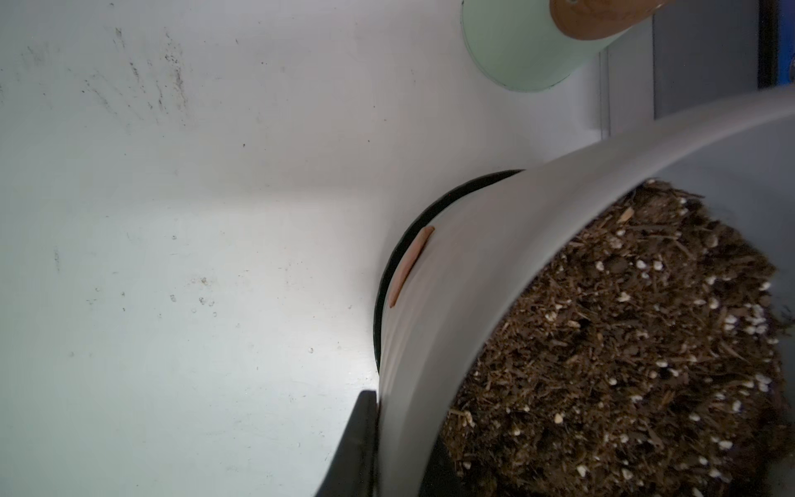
Query: Estimate how far from the lens the soil seen at (619, 394) is. Answer in mm.
Result: 154 mm
Query: How far must the arm move sideways so the gripper is aligned with the soil seen at (619, 394)? Answer in mm.
Result: right by 125 mm
